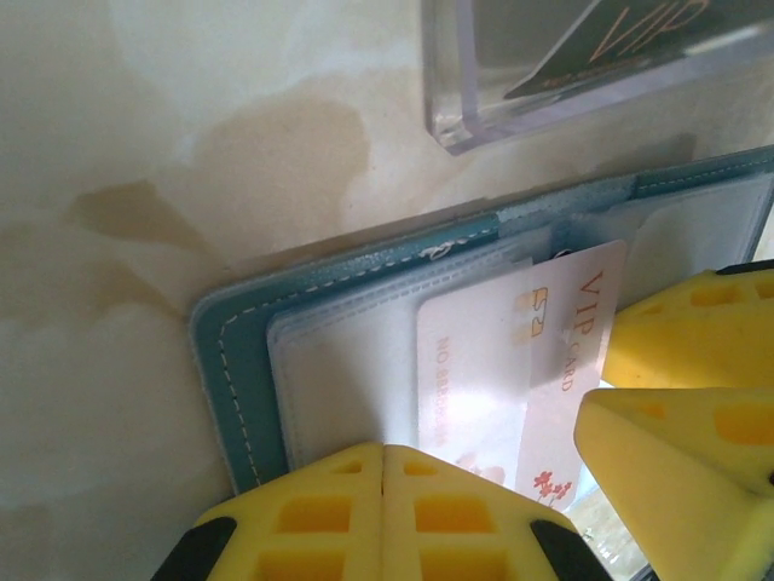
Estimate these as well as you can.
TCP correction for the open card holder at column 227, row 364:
left: 0.9 inches, then up: 1.3 inches
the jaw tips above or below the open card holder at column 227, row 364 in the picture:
below
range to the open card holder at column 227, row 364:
2.7 inches
